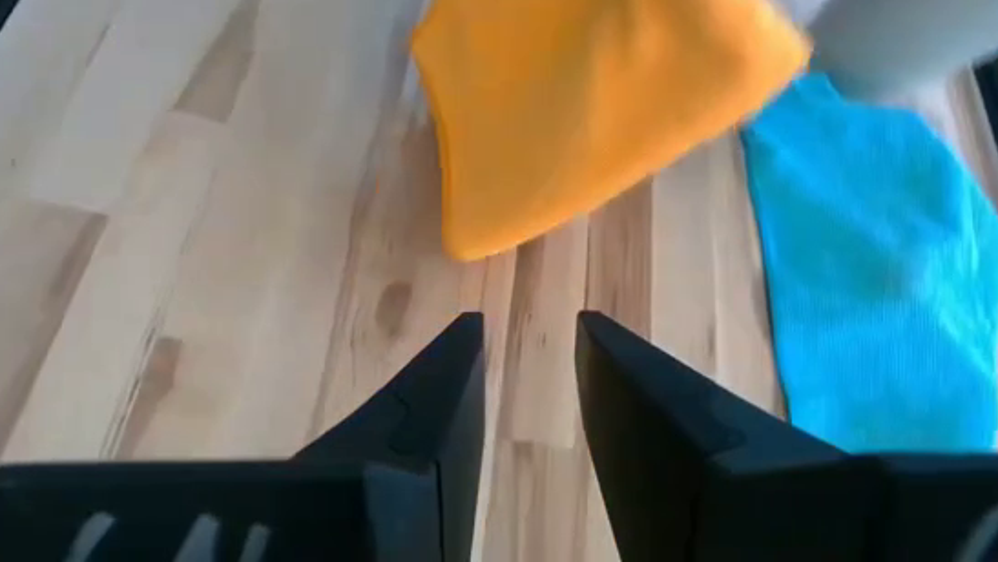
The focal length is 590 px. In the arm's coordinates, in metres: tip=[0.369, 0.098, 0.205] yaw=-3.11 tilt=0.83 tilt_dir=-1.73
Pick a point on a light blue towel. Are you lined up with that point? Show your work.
Light blue towel: at (882, 232)
Where the gripper would land, going straight down: (410, 451)
Error right in the picture ~ 0.293 m
Error up in the picture ~ 0.137 m
Picture right, in the arm's axes = (cos(yaw), sin(yaw)) = (cos(-3.11), sin(-3.11)) = (-1.000, -0.032)
Picture up, in the arm's axes = (-sin(yaw), cos(yaw)) = (0.032, -1.000)
Move = error right * picture right + error up * picture up = 0.293 * (-1.000, -0.032) + 0.137 * (0.032, -1.000) = (-0.289, -0.146) m
New position = tip + move = (0.369, 0.098) + (-0.289, -0.146) = (0.080, -0.048) m
Distance to move = sqrt((-0.289)**2 + (-0.146)**2) = 0.324 m
Lined up (within 0.02 m)? 0.324 >= 0.02, so no
